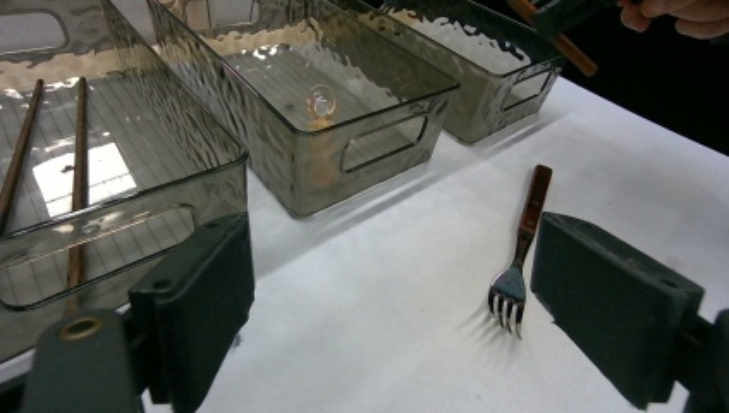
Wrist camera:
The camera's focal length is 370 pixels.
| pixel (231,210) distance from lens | 21.1 centimeters |
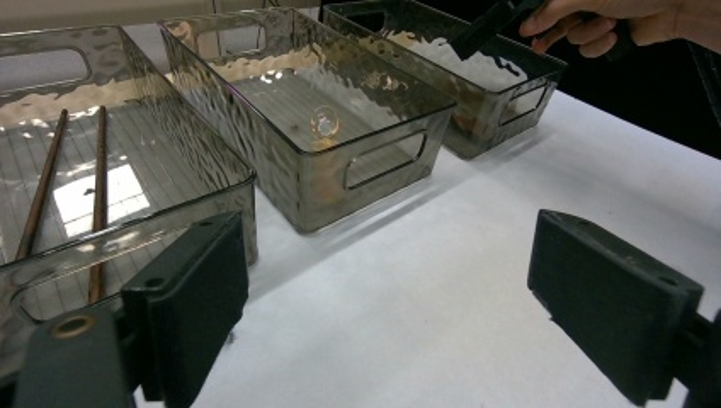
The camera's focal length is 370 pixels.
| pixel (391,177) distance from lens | 30.6 centimeters |
